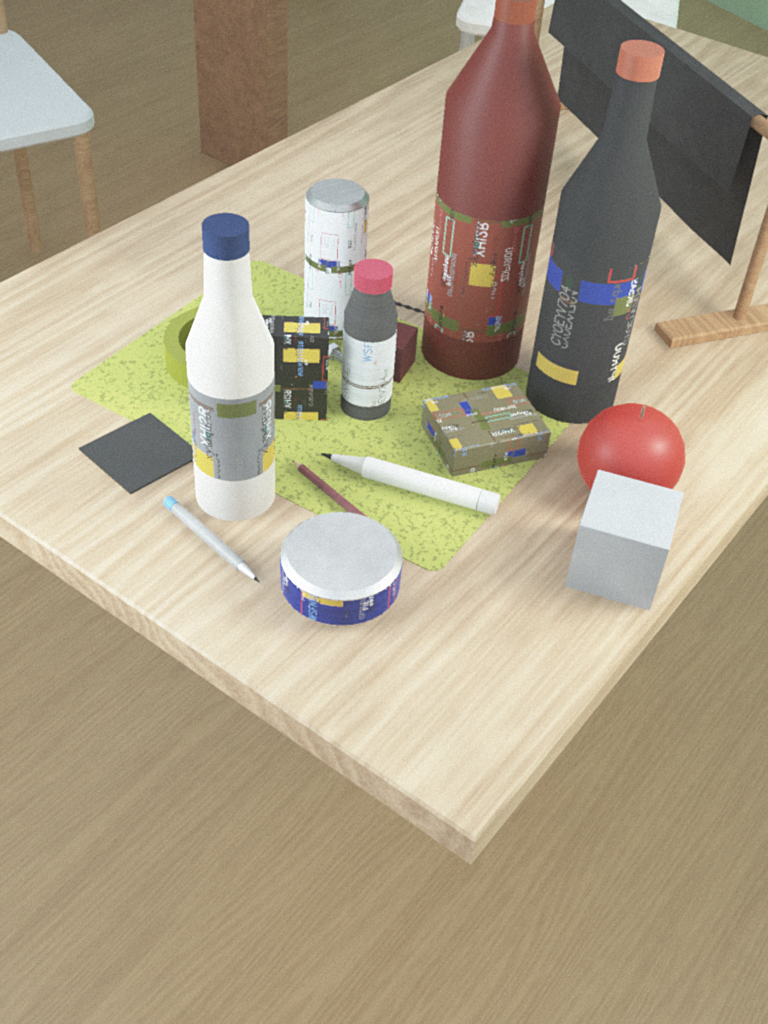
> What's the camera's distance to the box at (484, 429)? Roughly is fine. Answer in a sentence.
The distance between the camera and the box at (484, 429) comes out to 0.93 meters.
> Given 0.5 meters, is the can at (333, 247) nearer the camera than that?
No
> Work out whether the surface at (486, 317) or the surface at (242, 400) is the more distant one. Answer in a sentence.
For the surface at (486, 317) versus the surface at (242, 400), the deeper object is the surface at (486, 317).
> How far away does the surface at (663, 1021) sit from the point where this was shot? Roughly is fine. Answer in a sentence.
Seen from the camera, the surface at (663, 1021) lies at a depth of 1.38 meters.
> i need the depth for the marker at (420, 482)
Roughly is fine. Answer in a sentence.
The estimated depth of the marker at (420, 482) from the camera is 0.90 meters.
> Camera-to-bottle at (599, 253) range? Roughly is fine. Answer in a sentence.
Along the camera's viewing axis, the bottle at (599, 253) is 0.88 meters out.
